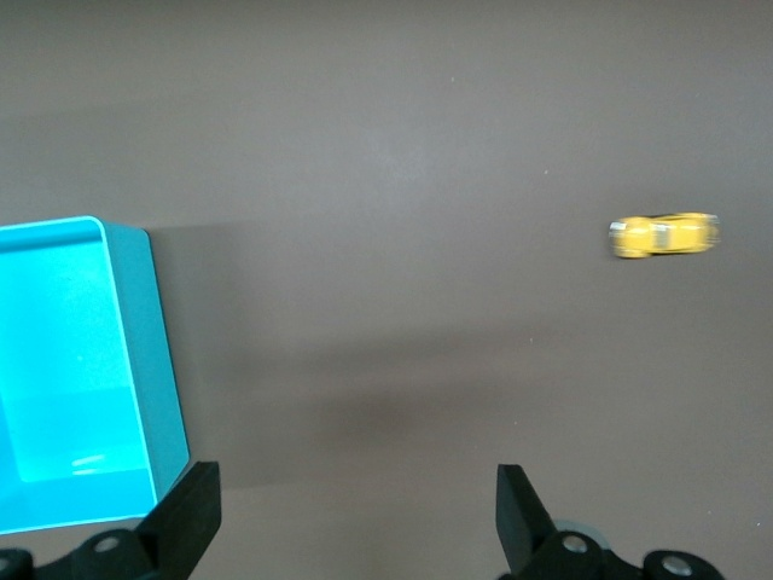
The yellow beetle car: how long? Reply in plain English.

Probably 129 mm.

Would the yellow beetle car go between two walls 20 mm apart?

no

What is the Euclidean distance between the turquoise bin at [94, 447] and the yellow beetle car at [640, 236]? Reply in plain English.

Around 720 mm, point to point.

